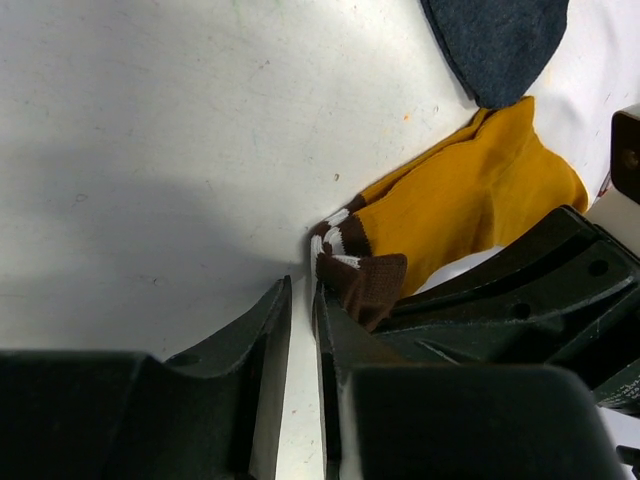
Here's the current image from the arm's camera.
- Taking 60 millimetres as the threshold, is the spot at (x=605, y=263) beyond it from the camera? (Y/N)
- Y
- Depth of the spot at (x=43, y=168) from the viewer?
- I'd say 8.7 centimetres.
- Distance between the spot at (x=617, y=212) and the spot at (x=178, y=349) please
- My estimate is 19.9 centimetres.
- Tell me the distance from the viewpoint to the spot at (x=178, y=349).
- Approximately 13.5 centimetres.
